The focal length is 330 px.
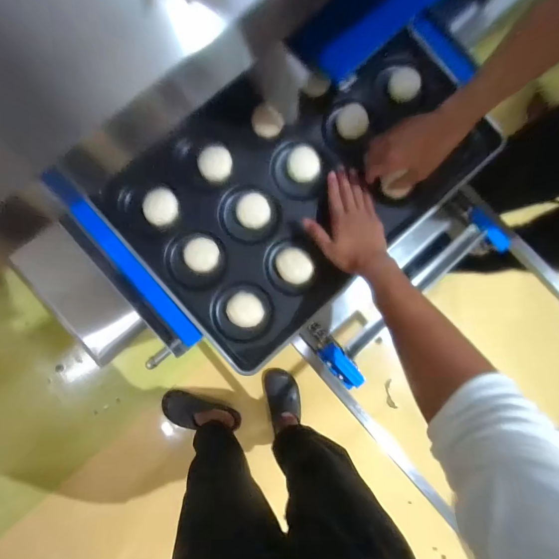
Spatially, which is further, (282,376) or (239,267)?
(282,376)

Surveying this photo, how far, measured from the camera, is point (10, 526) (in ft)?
3.974

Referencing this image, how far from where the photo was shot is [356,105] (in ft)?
1.867

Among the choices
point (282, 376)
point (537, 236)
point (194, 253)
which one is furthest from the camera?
point (282, 376)

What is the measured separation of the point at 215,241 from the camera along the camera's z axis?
56.0 cm

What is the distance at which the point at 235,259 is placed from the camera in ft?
1.848

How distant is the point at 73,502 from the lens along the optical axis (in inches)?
49.63

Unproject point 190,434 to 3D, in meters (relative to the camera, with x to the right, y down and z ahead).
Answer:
(-0.331, 0.576, 1.244)

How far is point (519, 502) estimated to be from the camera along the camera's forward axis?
0.219 m

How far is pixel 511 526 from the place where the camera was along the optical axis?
0.701 feet

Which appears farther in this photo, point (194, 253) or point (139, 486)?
point (139, 486)

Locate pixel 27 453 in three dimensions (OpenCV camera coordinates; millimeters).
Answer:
(-967, 666, 1282)

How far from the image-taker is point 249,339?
548 mm

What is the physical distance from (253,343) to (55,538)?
4.351 ft

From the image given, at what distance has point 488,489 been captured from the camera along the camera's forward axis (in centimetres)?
24.1

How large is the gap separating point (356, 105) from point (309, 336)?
1.335ft

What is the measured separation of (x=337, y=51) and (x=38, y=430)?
5.212 ft

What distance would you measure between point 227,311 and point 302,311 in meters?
0.124

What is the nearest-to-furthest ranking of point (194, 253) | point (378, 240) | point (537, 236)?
1. point (378, 240)
2. point (194, 253)
3. point (537, 236)

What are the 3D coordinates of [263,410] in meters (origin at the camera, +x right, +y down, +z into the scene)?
(-0.059, 0.479, 1.217)

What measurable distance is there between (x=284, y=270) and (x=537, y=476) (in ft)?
1.333

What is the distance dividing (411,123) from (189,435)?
1.226m

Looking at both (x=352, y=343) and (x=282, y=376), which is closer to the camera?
(x=352, y=343)
